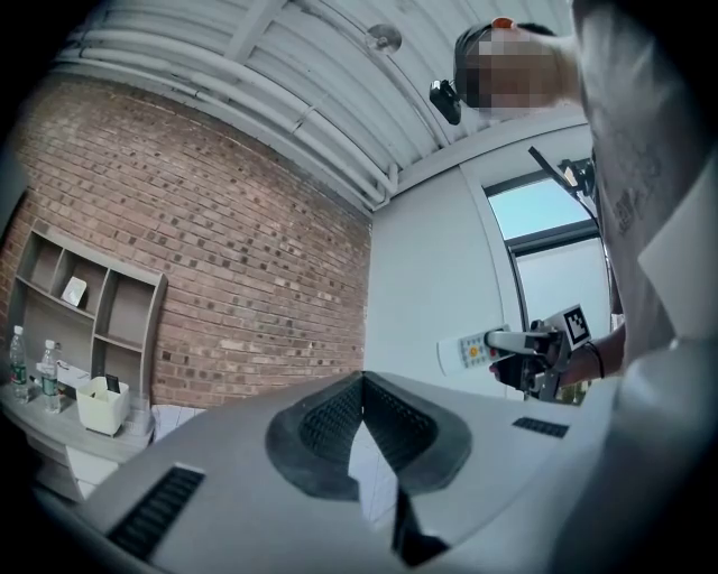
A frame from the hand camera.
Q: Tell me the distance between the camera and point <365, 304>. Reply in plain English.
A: The scene depth at point <365, 304> is 153.0 centimeters.
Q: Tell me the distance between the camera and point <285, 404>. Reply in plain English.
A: The scene depth at point <285, 404> is 6.6 centimeters.
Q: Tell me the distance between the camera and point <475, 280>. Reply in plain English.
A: The scene depth at point <475, 280> is 98.4 centimeters.
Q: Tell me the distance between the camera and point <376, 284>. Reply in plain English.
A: The scene depth at point <376, 284> is 155.4 centimeters.
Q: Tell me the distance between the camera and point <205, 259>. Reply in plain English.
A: The scene depth at point <205, 259> is 69.8 centimeters.
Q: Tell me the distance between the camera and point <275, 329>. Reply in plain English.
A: The scene depth at point <275, 329> is 92.1 centimeters.
